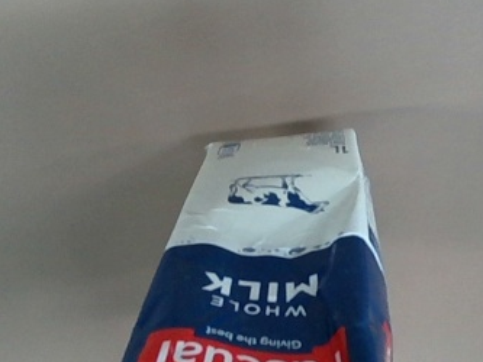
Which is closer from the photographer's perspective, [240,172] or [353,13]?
[240,172]

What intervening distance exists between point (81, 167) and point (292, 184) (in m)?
0.190

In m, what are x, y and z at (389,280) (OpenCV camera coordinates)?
(0.100, 0.067, 0.368)

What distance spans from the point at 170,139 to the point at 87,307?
0.141 m

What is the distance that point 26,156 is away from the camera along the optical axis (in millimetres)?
351

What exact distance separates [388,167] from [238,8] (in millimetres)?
124

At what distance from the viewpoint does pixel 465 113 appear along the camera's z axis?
318 millimetres

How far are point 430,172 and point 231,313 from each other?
0.232 metres

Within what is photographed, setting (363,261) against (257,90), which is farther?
(257,90)

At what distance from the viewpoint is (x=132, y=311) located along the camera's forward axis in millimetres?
394

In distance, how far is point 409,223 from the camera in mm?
350

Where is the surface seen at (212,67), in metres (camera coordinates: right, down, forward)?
(-0.015, -0.061, 0.320)

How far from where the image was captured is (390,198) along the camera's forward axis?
344 mm

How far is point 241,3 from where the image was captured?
12.01 inches

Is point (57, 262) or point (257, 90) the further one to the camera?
point (57, 262)

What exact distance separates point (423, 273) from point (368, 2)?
0.177 metres

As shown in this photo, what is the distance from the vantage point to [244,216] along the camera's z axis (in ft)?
0.592

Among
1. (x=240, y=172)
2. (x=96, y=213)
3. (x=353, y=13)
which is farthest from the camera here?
(x=96, y=213)

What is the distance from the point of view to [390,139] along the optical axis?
32.9cm

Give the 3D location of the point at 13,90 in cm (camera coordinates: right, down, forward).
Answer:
(-12.6, -4.9, 33.5)

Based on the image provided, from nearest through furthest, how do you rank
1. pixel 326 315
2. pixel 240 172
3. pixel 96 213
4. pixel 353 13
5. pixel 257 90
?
pixel 326 315, pixel 240 172, pixel 353 13, pixel 257 90, pixel 96 213

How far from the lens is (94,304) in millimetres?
394

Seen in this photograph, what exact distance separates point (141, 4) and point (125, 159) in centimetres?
8.9
